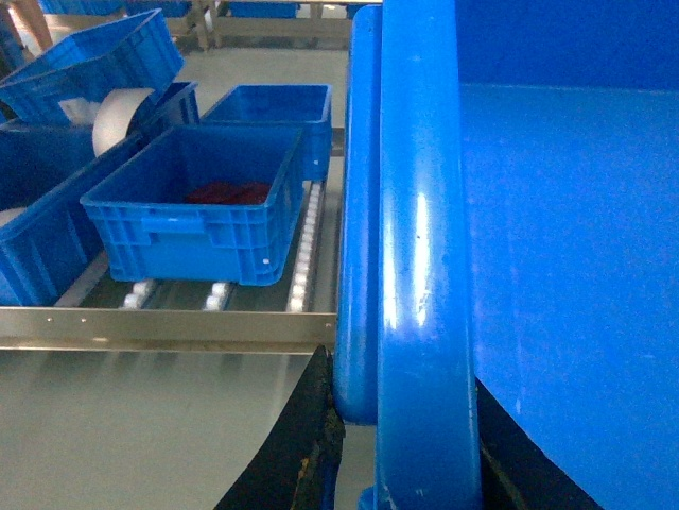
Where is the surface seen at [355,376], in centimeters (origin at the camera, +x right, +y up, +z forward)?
(0.1, -2.1, 7.9)

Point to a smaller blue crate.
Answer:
[201, 202]

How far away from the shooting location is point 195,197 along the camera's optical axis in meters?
0.977

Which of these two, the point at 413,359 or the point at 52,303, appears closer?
the point at 413,359

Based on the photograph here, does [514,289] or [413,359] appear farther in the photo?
[514,289]

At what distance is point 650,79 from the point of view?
0.274m

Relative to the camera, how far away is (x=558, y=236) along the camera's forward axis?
247 millimetres

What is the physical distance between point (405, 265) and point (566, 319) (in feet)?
0.624

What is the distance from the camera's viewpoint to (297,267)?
83.6 centimetres

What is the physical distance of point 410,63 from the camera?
8.6 centimetres

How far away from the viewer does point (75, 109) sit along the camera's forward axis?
1010mm

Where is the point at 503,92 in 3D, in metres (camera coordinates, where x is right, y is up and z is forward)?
(0.101, 0.112, 0.280)

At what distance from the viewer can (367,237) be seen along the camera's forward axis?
0.087m

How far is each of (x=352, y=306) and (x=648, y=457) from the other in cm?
20.9

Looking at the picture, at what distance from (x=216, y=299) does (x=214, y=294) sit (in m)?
0.015

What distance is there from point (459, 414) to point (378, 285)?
26mm

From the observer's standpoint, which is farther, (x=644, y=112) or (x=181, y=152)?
(x=181, y=152)

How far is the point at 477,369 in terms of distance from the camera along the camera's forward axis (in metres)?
0.218
